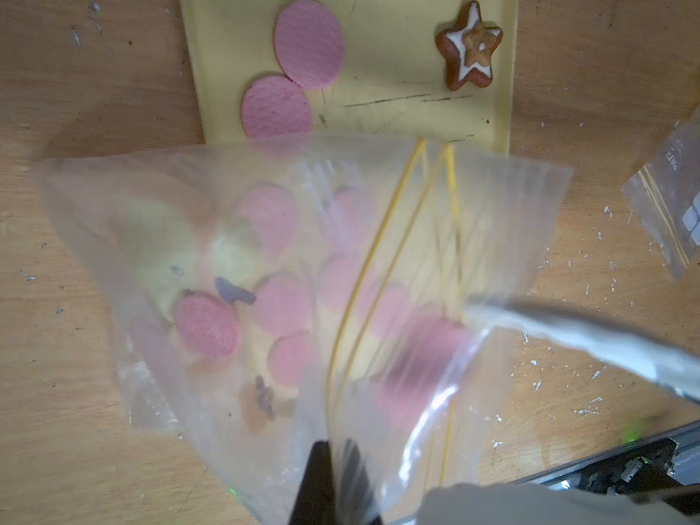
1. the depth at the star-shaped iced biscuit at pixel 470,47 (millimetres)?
242
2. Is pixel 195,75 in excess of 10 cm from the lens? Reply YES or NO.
YES.
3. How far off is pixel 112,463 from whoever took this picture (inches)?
8.1
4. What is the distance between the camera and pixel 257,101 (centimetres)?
19.6
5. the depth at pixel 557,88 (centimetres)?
29.2
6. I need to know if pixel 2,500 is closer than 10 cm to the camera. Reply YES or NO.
NO.
